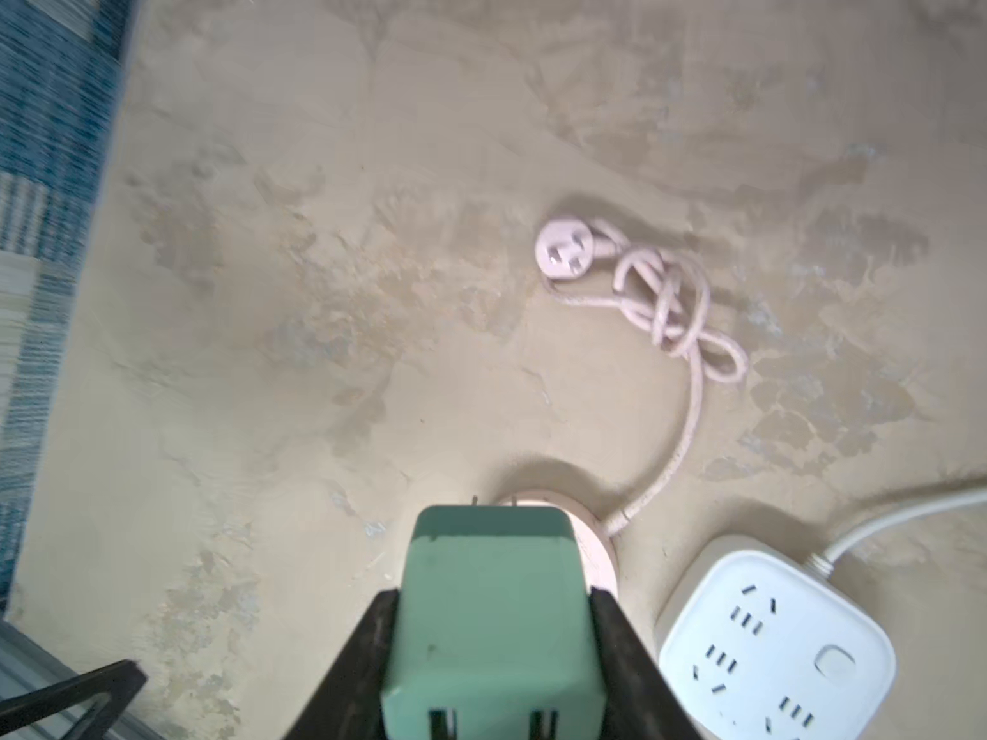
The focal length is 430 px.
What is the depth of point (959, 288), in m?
0.24
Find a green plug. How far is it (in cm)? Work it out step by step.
Location: (492, 682)
Opposite edges: (393, 636), (594, 636)
Apparent size = 594 - 393 = 201 px
Real size ≈ 3.7 cm
Depth = focal length * real size / apparent size = 430 * 3.7 / 201 = 7.9 cm
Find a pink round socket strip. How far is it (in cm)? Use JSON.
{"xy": [598, 557], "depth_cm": 25.7}
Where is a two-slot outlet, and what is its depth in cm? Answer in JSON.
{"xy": [543, 720], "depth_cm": 7.6}
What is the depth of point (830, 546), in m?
0.24
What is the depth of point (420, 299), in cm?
31.9
